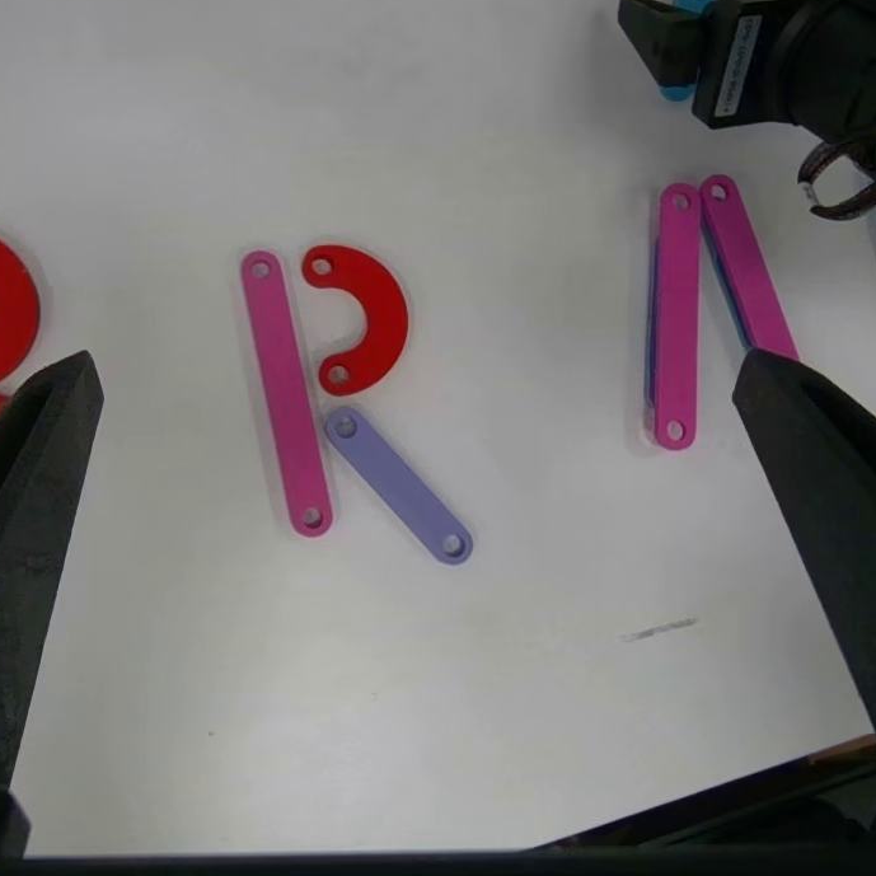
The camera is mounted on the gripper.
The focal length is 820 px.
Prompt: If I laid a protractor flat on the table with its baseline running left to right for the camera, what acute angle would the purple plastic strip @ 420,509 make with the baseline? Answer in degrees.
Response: 47

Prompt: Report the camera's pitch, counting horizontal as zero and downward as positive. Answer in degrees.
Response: 75

